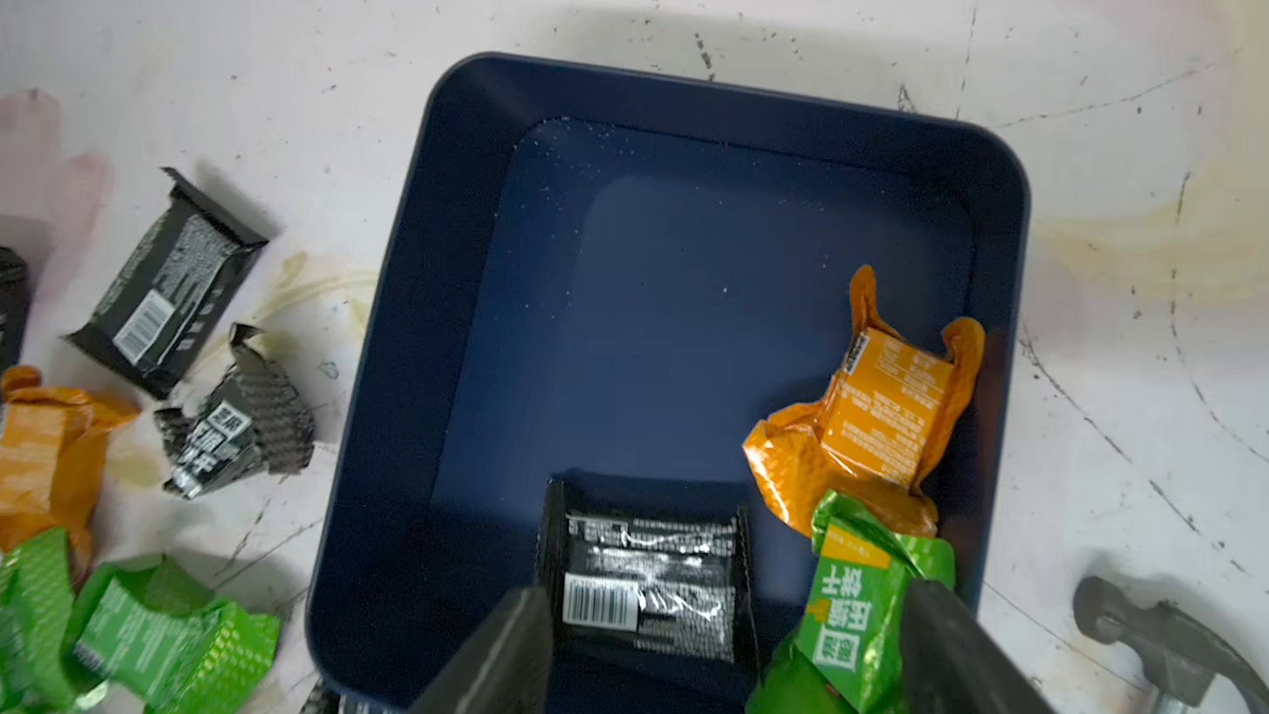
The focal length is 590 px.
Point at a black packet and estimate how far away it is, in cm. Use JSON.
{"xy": [163, 304], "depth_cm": 24.3}
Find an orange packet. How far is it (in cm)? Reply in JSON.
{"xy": [863, 442], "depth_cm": 19.3}
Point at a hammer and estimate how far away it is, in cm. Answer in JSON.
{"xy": [1178, 647], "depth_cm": 18.0}
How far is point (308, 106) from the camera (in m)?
0.261
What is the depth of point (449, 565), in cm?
22.5
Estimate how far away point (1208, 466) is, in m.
0.199
